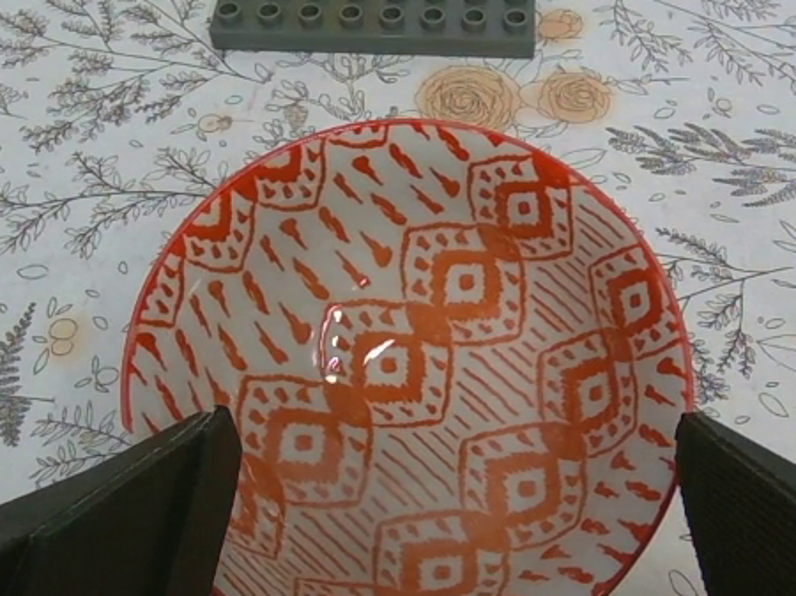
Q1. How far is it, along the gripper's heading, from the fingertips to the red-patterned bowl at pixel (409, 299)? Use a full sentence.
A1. Moving straight along its axis, the tool tip reaches the level of the red-patterned bowl after 2.1 inches.

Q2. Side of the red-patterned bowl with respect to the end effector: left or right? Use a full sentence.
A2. To center on the red-patterned bowl, the arm must translate left.

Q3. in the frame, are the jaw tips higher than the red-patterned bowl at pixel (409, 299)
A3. No.

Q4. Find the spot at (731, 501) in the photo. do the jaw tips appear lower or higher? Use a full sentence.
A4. In the photo, the jaw tips appear higher than the spot at (731, 501).

